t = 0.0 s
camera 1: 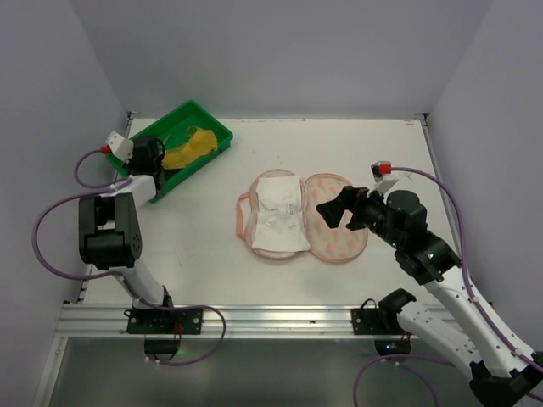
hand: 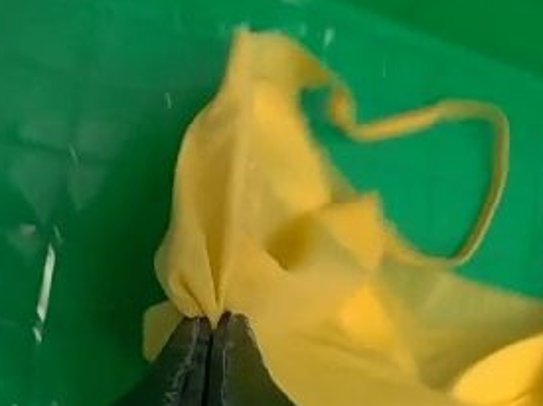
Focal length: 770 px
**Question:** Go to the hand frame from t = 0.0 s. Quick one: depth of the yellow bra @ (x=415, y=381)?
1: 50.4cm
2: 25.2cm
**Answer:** 2

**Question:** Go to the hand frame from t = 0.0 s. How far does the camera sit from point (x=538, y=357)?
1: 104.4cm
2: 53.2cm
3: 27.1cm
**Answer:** 3

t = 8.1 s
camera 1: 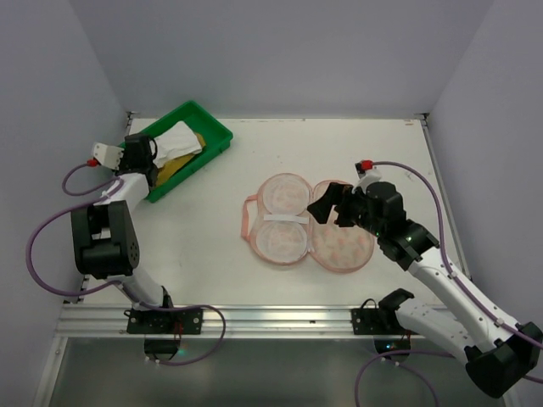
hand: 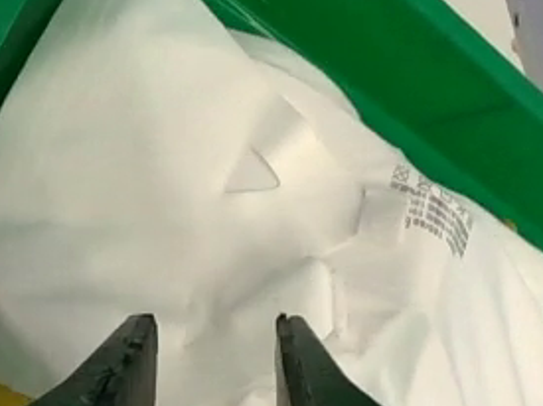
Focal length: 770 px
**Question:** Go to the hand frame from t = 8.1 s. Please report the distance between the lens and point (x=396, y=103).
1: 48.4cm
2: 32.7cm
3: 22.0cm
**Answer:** 2

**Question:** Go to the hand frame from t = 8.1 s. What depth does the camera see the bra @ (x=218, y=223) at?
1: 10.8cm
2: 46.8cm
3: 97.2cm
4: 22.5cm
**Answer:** 4

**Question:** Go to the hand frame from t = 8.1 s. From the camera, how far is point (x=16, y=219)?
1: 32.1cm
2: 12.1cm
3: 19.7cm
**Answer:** 3

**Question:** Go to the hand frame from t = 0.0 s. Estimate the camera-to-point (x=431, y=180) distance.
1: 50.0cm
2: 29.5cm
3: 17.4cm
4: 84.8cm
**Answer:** 2

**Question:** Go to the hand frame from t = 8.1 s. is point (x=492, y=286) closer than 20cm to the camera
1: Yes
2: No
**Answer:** 2

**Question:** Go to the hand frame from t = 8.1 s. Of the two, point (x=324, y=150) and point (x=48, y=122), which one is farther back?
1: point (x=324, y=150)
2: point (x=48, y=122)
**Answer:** 1

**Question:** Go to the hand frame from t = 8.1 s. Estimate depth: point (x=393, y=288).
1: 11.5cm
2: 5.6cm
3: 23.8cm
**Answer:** 3

